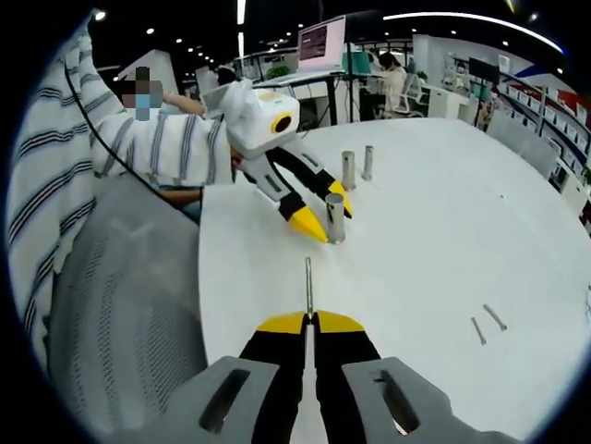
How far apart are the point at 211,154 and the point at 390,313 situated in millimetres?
283

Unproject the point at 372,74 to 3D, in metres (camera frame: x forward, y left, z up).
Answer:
(1.313, -0.613, 1.375)

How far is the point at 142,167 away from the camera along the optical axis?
0.636 feet

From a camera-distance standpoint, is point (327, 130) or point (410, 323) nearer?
point (410, 323)

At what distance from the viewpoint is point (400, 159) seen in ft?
1.236

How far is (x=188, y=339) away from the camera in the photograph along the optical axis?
0.175m

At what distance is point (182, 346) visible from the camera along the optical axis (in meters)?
0.162

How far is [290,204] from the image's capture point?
0.206 m

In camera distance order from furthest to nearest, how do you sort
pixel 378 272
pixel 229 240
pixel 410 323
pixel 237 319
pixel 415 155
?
pixel 415 155 → pixel 229 240 → pixel 378 272 → pixel 237 319 → pixel 410 323

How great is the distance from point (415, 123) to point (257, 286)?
72.8cm

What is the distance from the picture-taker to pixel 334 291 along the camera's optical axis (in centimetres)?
19.8

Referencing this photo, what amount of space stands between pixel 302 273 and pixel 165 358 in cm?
19.3

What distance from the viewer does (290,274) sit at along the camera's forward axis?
0.719ft

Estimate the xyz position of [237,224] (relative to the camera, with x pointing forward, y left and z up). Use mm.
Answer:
(290, 104, 3)

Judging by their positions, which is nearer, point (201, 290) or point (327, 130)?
point (201, 290)

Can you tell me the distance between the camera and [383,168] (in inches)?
13.92

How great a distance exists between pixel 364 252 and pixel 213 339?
0.658 ft
